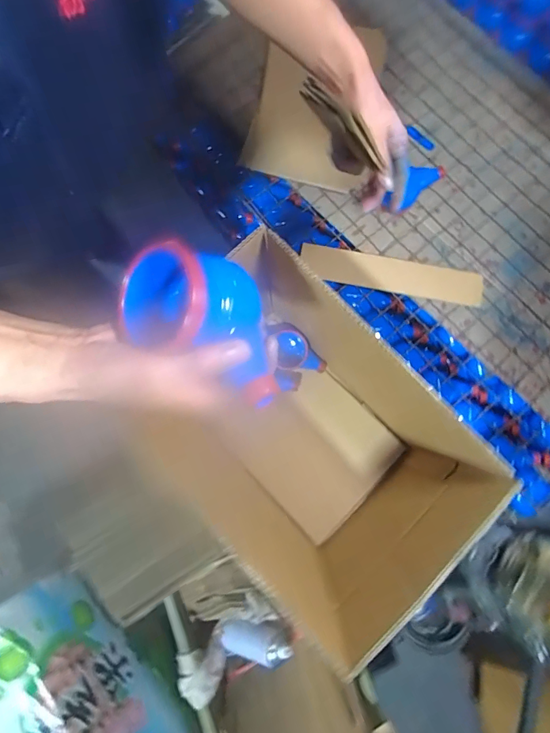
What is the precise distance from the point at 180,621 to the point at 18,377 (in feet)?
2.653

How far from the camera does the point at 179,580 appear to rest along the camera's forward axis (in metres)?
0.881

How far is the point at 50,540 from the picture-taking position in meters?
1.182

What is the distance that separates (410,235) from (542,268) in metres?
0.270

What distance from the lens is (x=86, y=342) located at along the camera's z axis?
0.951 feet

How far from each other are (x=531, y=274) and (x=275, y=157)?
588 millimetres

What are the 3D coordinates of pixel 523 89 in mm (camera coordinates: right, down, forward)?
(560, -626, 835)

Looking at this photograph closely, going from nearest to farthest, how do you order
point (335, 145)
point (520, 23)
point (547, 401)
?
point (335, 145)
point (547, 401)
point (520, 23)

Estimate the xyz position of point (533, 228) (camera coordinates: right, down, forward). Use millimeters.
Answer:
(534, -286, 787)

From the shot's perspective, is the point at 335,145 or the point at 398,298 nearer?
the point at 335,145

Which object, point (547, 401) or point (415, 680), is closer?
point (547, 401)

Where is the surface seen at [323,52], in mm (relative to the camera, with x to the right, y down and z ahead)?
(51, -329, 394)

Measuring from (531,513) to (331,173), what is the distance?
747mm

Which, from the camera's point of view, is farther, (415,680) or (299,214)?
(415,680)

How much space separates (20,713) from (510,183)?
4.119 feet

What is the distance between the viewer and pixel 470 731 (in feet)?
3.213

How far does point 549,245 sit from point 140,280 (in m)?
0.838

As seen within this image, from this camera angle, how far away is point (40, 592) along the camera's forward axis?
797 mm

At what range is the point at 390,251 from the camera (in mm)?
810

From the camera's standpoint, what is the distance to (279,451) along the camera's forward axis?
0.918 meters

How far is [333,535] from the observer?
30.32 inches

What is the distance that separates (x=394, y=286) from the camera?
31.54 inches

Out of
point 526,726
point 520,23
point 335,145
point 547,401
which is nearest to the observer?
point 335,145
